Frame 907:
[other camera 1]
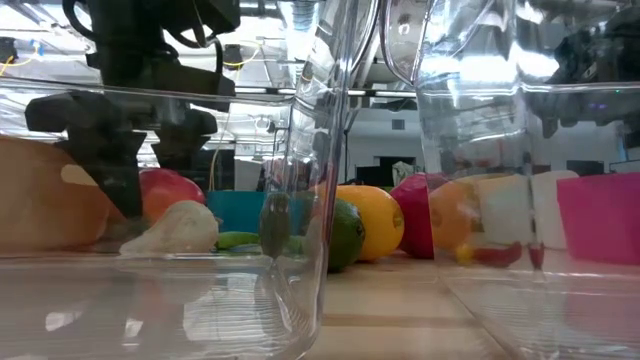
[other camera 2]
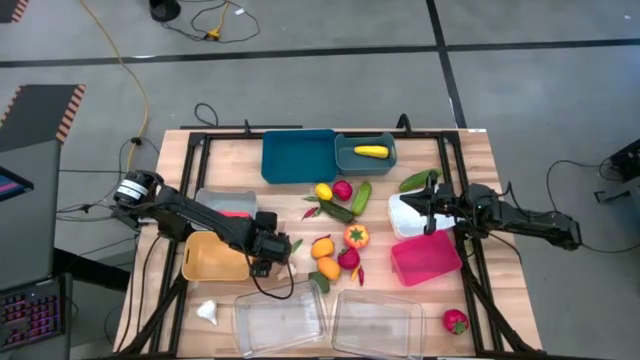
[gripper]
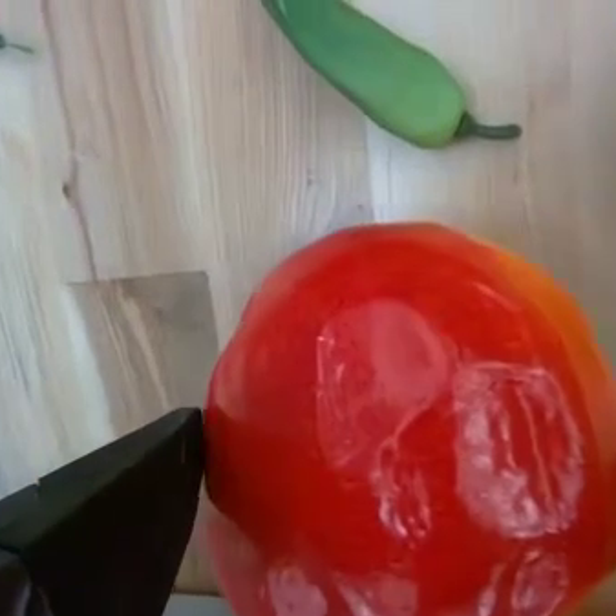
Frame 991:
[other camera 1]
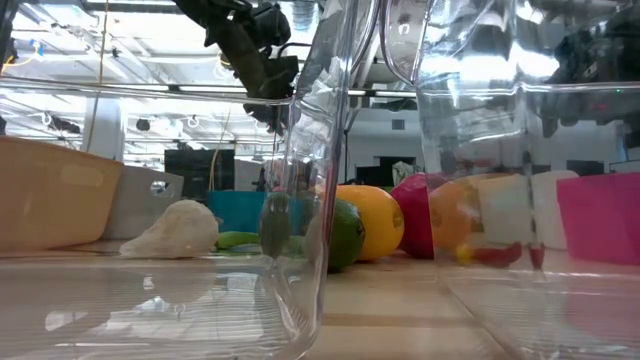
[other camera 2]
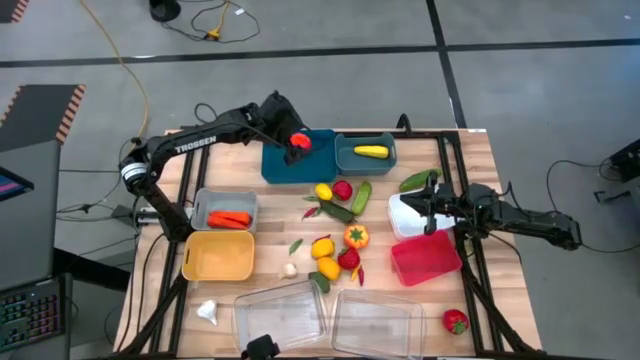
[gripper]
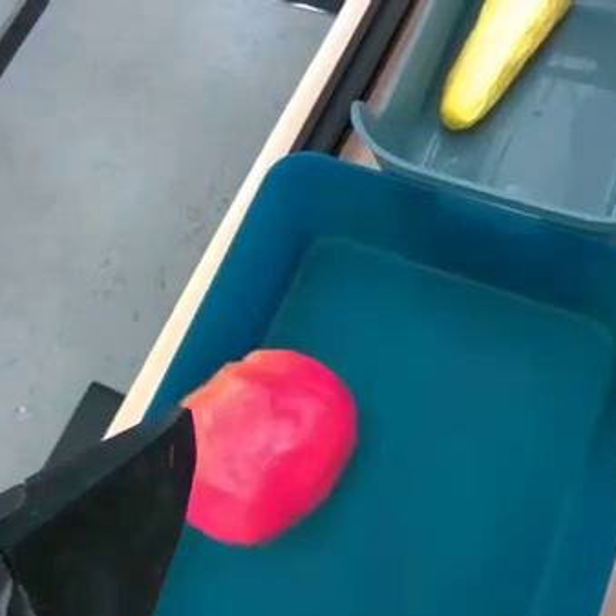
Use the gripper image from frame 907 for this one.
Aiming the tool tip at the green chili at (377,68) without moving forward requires 0.006 meters to the left and 0.065 meters up.
